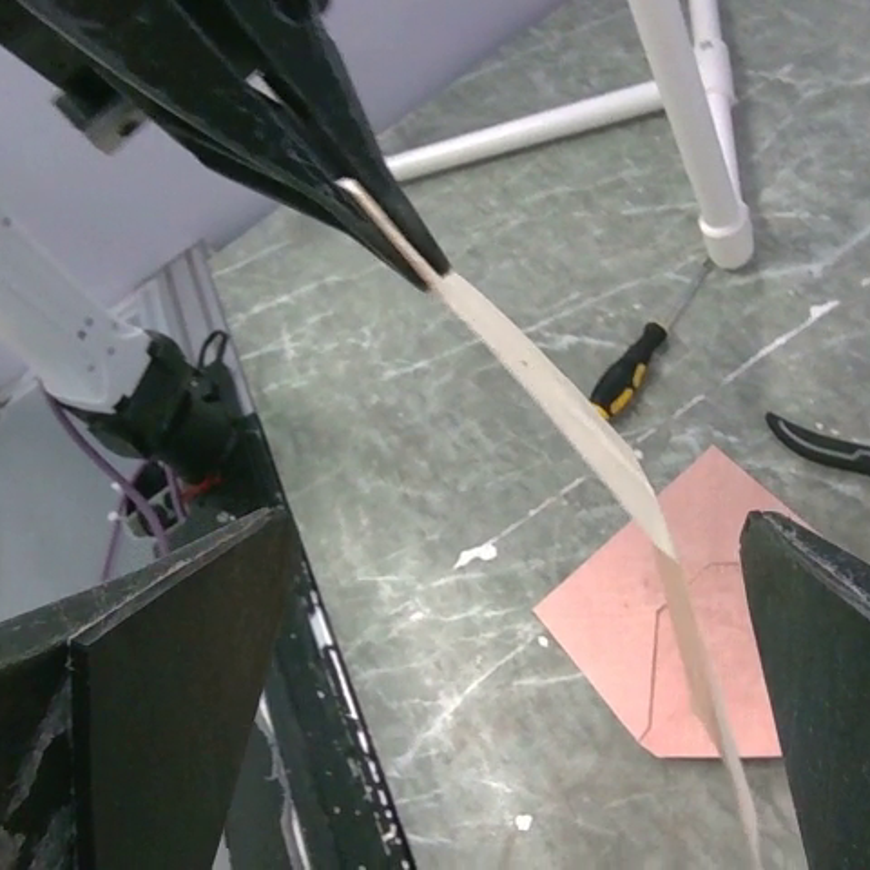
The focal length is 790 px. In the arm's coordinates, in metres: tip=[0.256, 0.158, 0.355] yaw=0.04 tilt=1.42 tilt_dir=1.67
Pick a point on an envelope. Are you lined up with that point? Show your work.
Envelope: at (604, 620)
Where the gripper would land if lowered straight down: (763, 770)
Error right in the picture ≈ -0.087 m
Error up in the picture ≈ 0.093 m
Picture right, in the arm's axes = (cos(yaw), sin(yaw)) = (cos(0.04), sin(0.04)) = (0.999, 0.040)
Picture up, in the arm's axes = (-sin(yaw), cos(yaw)) = (-0.040, 0.999)
Move = error right · picture right + error up · picture up = -0.087 · (0.999, 0.040) + 0.093 · (-0.040, 0.999) = (-0.091, 0.089) m
Goal = tip + move = (0.256, 0.158) + (-0.091, 0.089) = (0.165, 0.247) m
Distance to move = √((-0.091)² + 0.089²) = 0.127 m
Lined up (within 0.02 m)? 0.127 ≥ 0.02, so no
